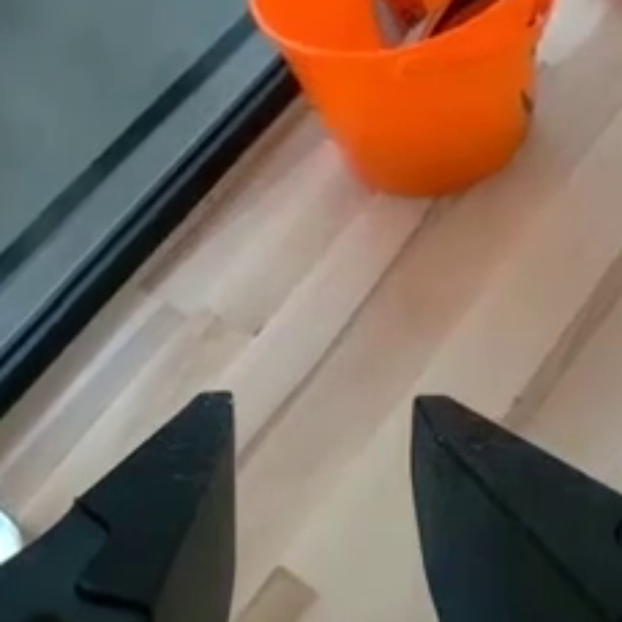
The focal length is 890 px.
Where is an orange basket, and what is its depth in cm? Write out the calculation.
Position in the image: (421, 102)
Edges: (288, 62), (545, 26)
Size in pixels = √((545 - 288)² + (62 - 26)²) = 260 px
Actual size ≈ 12.2 cm
Depth = focal length · actual size / size in pixels = 890 · 12.2 / 260 = 41.8 cm
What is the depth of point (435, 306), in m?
0.436
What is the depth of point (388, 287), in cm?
45.2
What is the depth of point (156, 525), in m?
0.071
